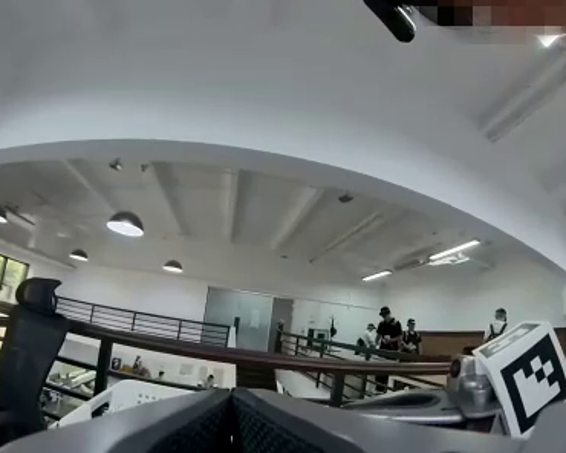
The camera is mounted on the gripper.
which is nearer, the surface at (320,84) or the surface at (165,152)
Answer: the surface at (165,152)
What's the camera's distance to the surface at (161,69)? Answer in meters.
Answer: 1.65 meters
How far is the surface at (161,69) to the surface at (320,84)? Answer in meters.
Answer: 1.32 meters
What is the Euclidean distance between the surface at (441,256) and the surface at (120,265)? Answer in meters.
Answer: 8.34 meters
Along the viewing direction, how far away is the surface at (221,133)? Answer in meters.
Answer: 1.46 meters
